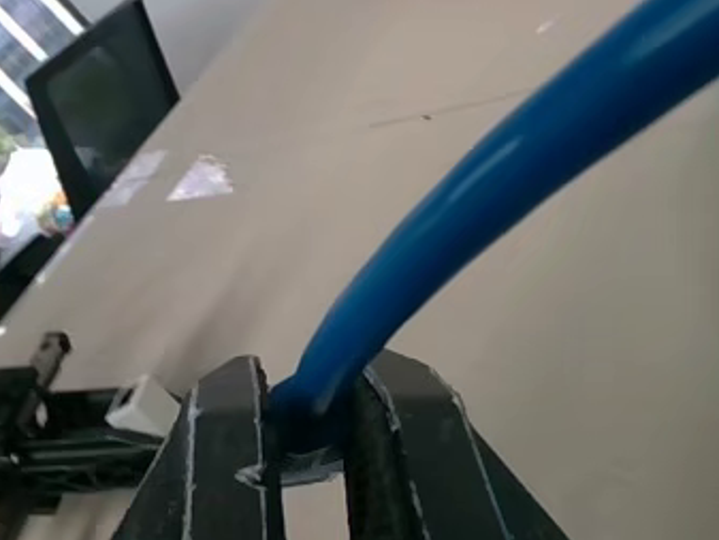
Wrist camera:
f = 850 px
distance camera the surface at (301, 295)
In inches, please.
Approximately 14.1 in.
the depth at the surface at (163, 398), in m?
Roughly 0.325 m.
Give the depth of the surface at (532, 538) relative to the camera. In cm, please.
The depth is 6.8 cm.
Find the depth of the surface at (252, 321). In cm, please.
Looks like 36.8 cm.
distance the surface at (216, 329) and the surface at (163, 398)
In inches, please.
Looks like 2.6 in.
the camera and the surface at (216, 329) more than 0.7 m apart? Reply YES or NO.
NO
